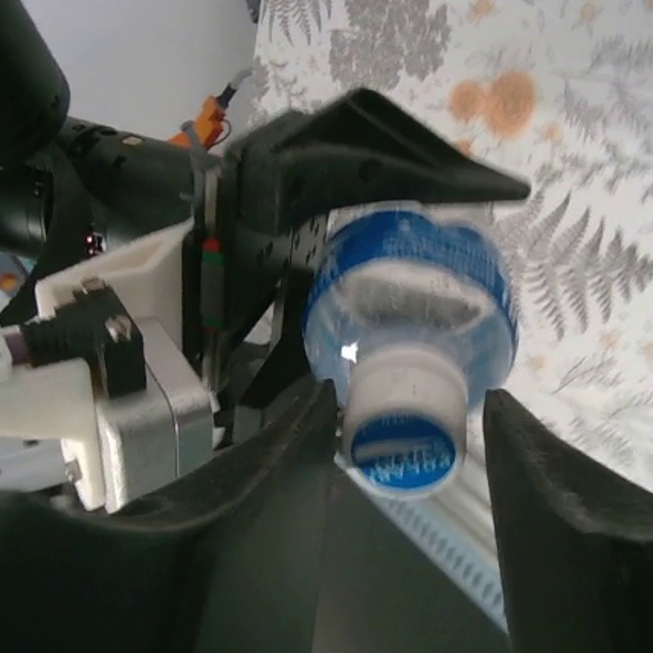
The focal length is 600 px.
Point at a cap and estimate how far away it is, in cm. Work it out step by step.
Location: (405, 421)
Opposite edges: (400, 498), (408, 346)
Size in pixels = sqrt((408 - 400)^2 + (498 - 346)^2) = 152 px
Physical size ≈ 3.6 cm
Depth = focal length * physical size / size in pixels = 600 * 3.6 / 152 = 14.2 cm
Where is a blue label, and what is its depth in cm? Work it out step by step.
Location: (405, 452)
Opposite edges: (352, 442), (454, 461)
Size in pixels = sqrt((454 - 352)^2 + (461 - 442)^2) = 104 px
Physical size ≈ 2.4 cm
Depth = focal length * physical size / size in pixels = 600 * 2.4 / 104 = 13.8 cm
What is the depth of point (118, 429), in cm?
13.0
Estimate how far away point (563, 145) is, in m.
0.405
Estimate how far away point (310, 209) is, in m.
0.177
